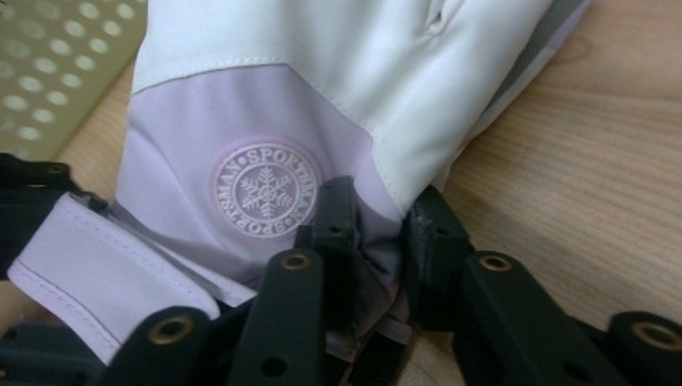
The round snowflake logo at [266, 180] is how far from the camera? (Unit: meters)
That's 0.088 m.

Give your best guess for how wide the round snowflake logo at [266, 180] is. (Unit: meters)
I'd say 0.025 m.

